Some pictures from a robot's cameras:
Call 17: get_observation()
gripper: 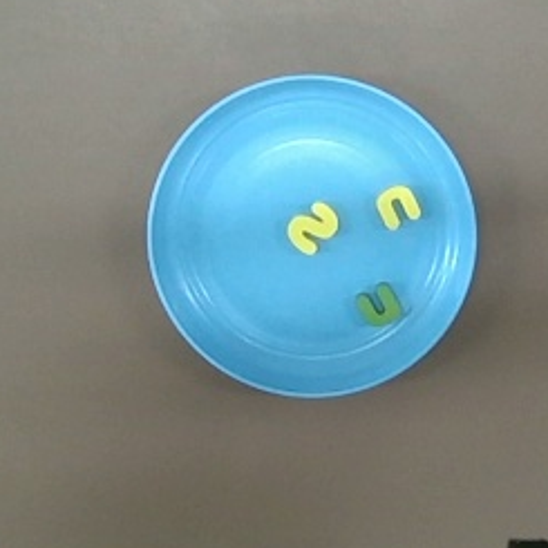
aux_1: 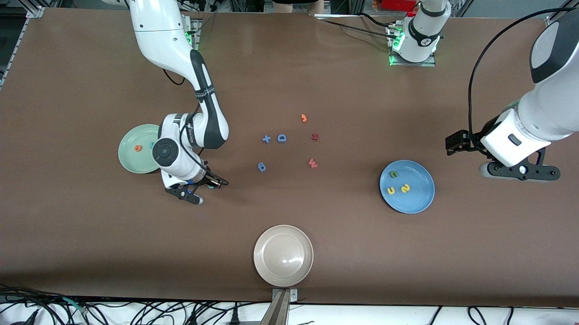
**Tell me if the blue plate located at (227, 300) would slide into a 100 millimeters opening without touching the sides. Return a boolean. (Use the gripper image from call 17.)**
false

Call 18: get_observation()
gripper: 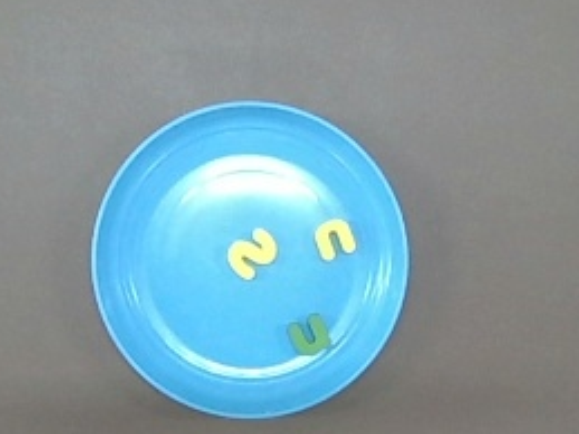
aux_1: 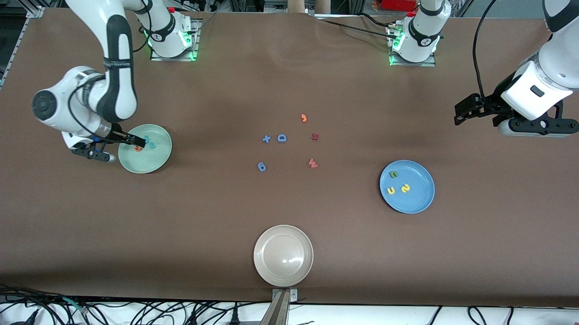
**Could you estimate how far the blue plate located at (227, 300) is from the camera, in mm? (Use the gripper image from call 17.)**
About 543 millimeters.

